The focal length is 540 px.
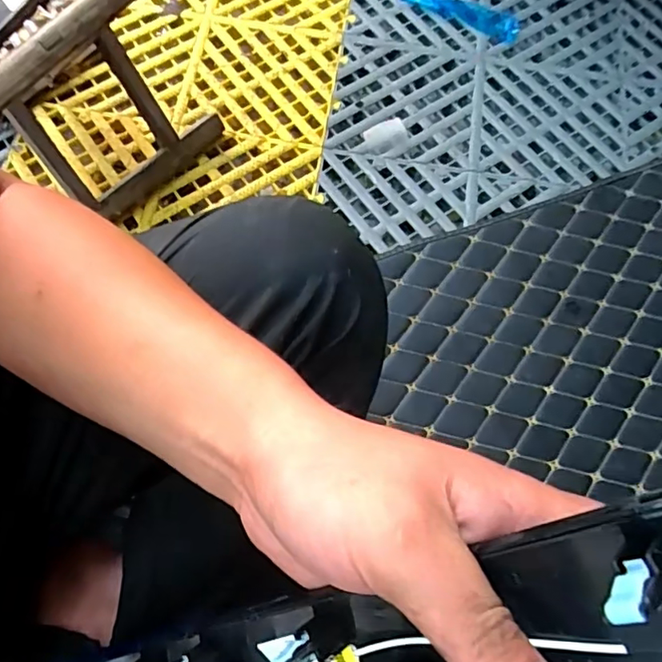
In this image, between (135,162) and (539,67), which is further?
(539,67)

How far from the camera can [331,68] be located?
802mm

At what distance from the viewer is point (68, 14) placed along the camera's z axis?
0.454m

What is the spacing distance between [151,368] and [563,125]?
763mm

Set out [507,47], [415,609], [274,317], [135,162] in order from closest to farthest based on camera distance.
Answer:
[415,609] → [274,317] → [135,162] → [507,47]

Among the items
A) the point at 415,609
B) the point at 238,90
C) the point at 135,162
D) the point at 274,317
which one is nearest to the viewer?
the point at 415,609

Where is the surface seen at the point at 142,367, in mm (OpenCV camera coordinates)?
(-81, 16, 221)

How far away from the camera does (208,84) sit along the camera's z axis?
30.13 inches

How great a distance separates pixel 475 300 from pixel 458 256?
59 mm

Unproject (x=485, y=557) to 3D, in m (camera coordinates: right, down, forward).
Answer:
(0.043, 0.065, 0.156)

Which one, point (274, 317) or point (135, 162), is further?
point (135, 162)

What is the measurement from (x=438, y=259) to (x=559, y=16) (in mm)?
491

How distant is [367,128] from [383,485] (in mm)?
684

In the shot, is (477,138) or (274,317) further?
(477,138)

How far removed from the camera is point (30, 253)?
0.250m

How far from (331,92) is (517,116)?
0.260 meters

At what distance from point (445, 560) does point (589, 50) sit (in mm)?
919

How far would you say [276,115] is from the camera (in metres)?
0.757

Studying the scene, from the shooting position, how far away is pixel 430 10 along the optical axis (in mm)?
867

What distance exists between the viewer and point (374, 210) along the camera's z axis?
0.714 m

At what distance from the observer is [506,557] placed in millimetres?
153

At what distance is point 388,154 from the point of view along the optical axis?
2.439 feet

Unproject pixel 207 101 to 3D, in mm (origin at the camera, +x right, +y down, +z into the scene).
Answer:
(-174, -313, 746)
